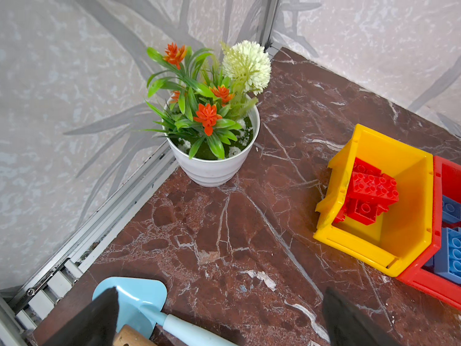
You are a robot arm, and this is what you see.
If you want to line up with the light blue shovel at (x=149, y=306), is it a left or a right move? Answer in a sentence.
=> Aligning the TCP with the light blue shovel at (x=149, y=306) requires a shift to the left.
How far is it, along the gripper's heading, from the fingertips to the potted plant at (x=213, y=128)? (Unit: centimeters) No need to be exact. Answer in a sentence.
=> The approach depth from the fingertips to the potted plant at (x=213, y=128) is about 17 cm.
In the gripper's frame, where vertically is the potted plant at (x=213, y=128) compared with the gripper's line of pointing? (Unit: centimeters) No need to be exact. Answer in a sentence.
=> The TCP, moving up or down in the tool frame to center on the potted plant at (x=213, y=128), needs to go 4 cm up.
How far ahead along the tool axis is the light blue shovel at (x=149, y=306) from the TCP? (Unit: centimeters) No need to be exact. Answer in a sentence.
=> Along the tool axis, the light blue shovel at (x=149, y=306) sits beyond the tool tip by 12 cm.
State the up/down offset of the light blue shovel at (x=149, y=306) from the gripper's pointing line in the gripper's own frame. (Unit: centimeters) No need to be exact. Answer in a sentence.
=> For the arm to point straight at the light blue shovel at (x=149, y=306), its up/down shift in the gripper's own frame is 17 cm down.
